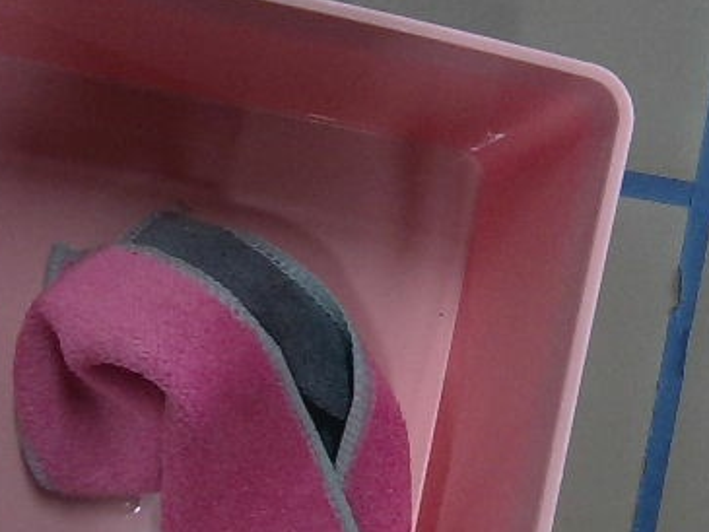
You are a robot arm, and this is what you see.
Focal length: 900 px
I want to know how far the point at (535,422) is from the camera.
Depth: 26.3 centimetres.
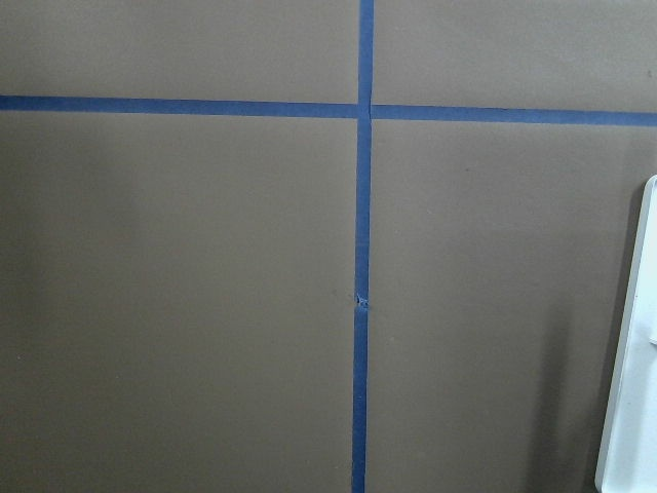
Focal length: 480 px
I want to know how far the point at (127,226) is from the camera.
Depth: 32.7 centimetres.
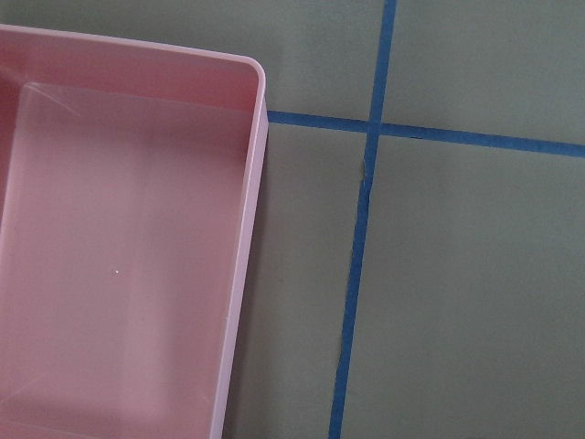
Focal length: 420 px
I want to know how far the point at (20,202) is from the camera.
Depth: 37.8 centimetres.
